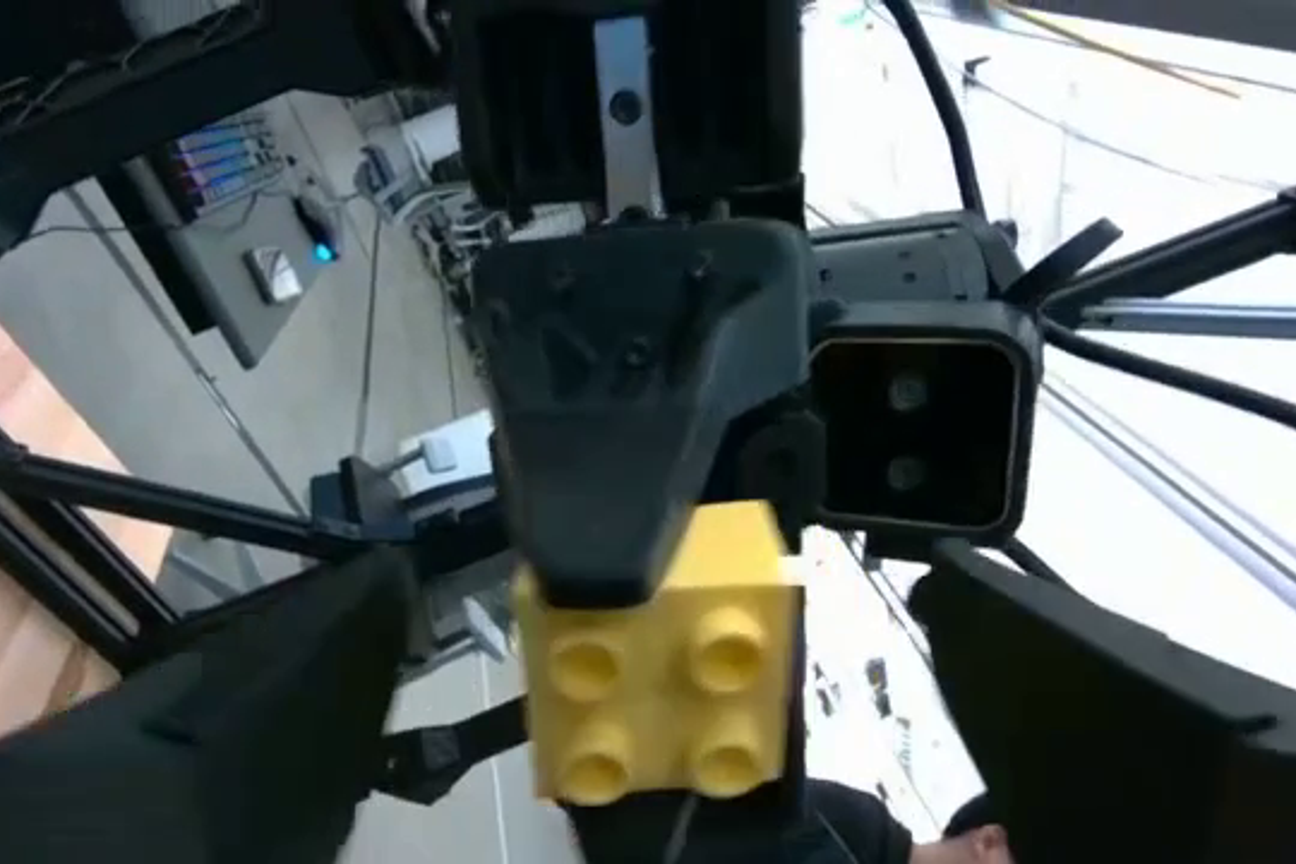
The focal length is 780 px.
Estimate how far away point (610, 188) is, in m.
0.148
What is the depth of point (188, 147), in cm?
86.7
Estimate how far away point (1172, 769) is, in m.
0.064
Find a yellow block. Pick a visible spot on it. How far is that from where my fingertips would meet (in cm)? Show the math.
Where the fingertips would meet: pixel (664, 575), depth: about 11.0 cm
Yellow block: pixel (658, 680), depth: about 8.9 cm
Forward = object depth - fingertip depth = 8.9 - 11.0 = -2.1 cm
Right of the fingertips: about -0.3 cm
Down from the fingertips: about 0.8 cm
Distance = sqrt(forward^2 + right^2 + down^2) = sqrt((-2.1)^2 + (-0.3)^2 + 0.8^2) = 2.3 cm
